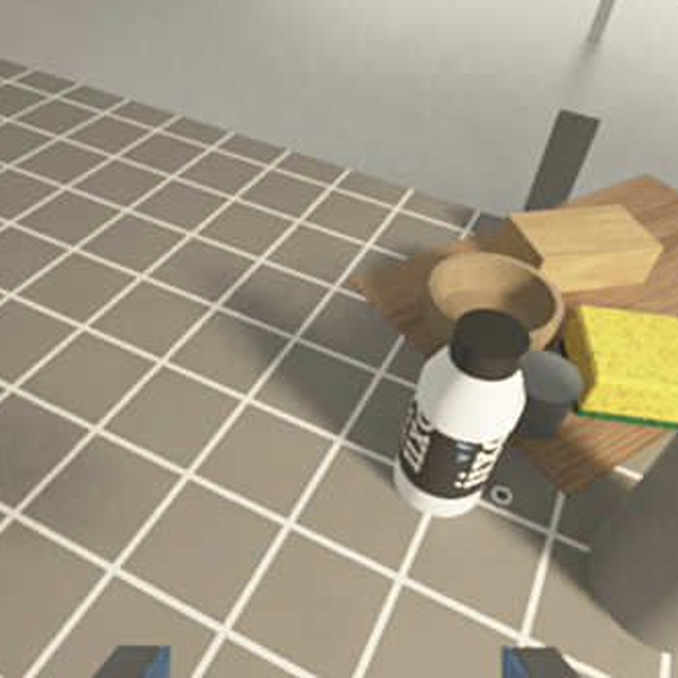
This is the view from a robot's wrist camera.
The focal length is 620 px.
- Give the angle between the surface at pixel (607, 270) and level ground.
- 90°.
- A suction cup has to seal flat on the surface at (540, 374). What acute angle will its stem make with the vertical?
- 0°.
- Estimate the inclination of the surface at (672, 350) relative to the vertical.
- 90°.
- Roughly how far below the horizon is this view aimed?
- 43°.
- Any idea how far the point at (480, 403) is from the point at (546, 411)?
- 4 inches.
